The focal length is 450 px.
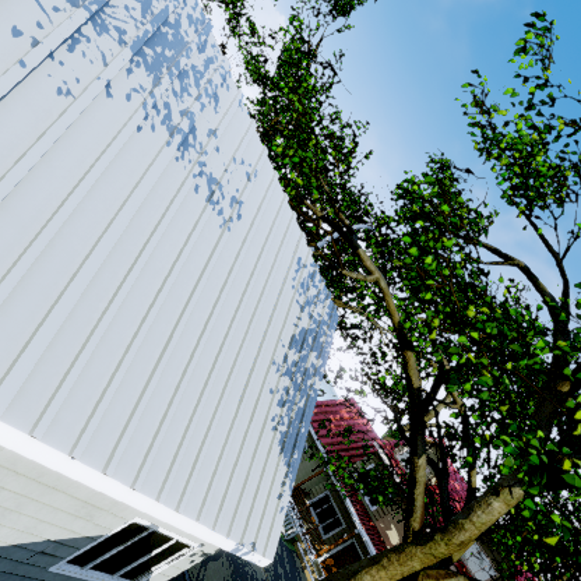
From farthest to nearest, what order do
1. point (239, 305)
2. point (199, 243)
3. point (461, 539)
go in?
point (461, 539)
point (239, 305)
point (199, 243)

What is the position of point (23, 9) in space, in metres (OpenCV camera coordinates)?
(-2.09, -2.19, 3.08)

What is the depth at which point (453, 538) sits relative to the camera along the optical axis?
30.2 feet

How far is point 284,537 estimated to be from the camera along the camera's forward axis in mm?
23226

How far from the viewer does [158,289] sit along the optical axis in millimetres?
4802

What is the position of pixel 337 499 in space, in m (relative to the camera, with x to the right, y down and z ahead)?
(2.40, 11.56, 26.90)

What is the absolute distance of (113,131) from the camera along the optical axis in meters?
4.01

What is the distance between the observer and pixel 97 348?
161 inches

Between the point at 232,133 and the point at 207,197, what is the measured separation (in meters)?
1.09

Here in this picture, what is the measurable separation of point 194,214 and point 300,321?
362cm

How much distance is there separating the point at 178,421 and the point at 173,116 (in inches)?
139

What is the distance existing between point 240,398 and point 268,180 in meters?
3.32

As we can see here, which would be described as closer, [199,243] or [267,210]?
[199,243]

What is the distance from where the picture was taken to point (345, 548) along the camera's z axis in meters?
25.5

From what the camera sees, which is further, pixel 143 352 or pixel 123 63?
pixel 143 352

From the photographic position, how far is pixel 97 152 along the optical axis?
3862 mm

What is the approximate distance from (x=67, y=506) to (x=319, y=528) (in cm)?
2378

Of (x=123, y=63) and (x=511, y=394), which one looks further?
(x=511, y=394)

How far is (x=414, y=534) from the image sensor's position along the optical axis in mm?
9448

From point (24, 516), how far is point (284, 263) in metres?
4.91

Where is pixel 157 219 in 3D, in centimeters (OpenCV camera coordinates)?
(-147, -78, 468)

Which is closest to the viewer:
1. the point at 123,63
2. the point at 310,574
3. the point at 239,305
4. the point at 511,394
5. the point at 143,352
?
the point at 123,63

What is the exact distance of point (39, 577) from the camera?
20.1ft
